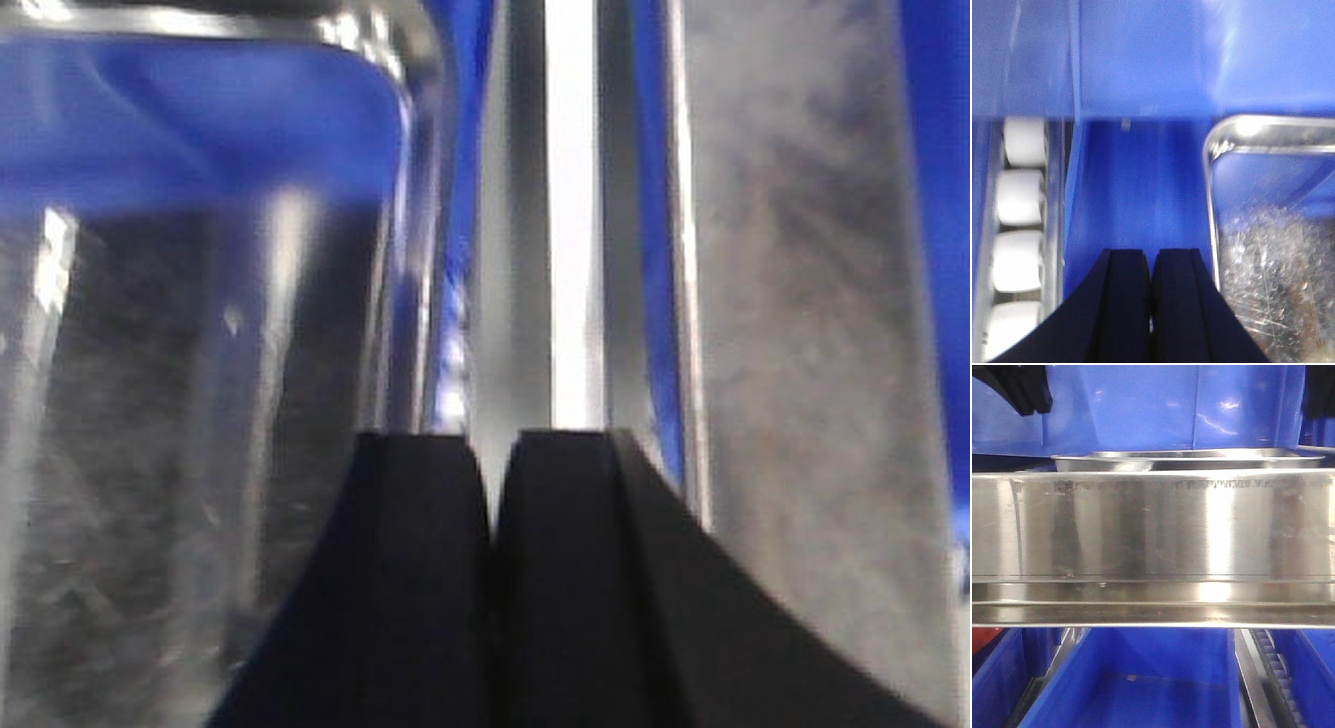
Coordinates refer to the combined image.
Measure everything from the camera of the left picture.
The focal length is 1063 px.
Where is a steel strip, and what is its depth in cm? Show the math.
Position in the image: (778, 231)
Edge pixels: (695, 241), (917, 222)
Span in pixels = sqrt((917 - 695)**2 + (241 - 222)**2) = 223 px
Actual span ~ 3.9 cm
Distance from the camera = focal length * actual span / span in pixels = 1063 * 3.9 / 223 = 18.6 cm
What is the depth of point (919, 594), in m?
0.18
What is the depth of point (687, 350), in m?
0.20
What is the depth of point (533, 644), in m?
0.08
